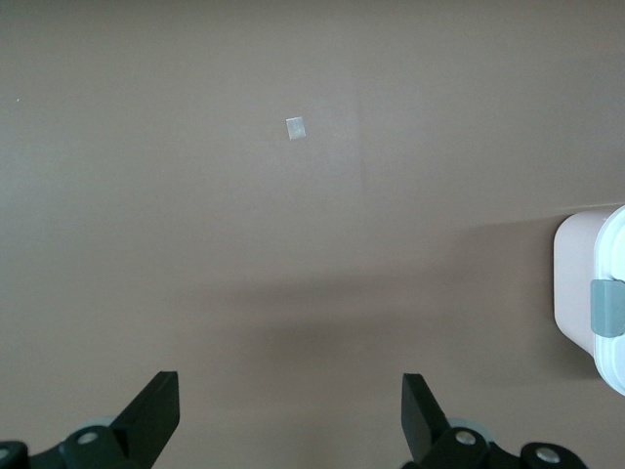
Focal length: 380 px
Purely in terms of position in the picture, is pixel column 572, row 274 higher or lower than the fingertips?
higher
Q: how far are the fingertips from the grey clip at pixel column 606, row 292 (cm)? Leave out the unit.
42.4
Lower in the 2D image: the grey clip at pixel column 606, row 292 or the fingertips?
the fingertips
